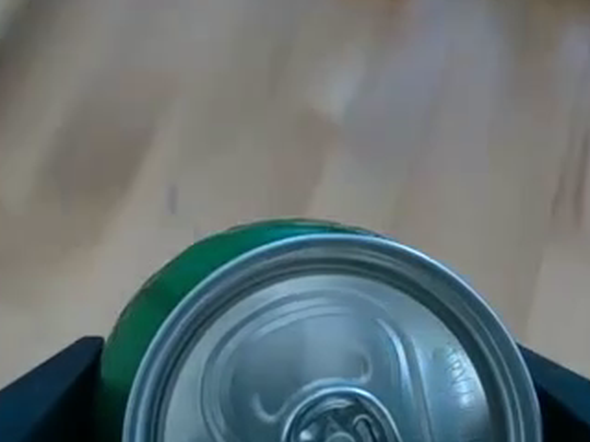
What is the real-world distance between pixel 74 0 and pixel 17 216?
13.3cm

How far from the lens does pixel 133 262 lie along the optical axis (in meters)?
0.300

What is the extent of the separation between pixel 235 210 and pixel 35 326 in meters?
0.120

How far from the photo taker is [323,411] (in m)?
0.078

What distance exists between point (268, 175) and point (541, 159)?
177 millimetres

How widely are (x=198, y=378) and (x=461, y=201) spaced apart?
1.035 feet

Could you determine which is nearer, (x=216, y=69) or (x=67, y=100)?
(x=67, y=100)

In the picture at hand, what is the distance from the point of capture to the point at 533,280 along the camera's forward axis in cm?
36.8

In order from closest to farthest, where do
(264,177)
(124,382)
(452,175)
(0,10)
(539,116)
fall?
(124,382) < (0,10) < (264,177) < (452,175) < (539,116)

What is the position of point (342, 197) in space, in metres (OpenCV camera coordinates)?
(0.025, -0.013, 0.347)

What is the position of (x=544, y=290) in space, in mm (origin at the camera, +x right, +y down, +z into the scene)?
(144, 41, 368)

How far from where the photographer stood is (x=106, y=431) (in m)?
0.077

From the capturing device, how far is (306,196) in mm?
341

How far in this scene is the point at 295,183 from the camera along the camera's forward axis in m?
0.342

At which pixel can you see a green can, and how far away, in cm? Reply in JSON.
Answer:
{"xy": [329, 409], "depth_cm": 7.8}

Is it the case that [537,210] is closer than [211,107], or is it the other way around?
[211,107]

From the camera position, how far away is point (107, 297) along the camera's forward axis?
0.954 ft

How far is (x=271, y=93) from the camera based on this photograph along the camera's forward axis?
0.355 m
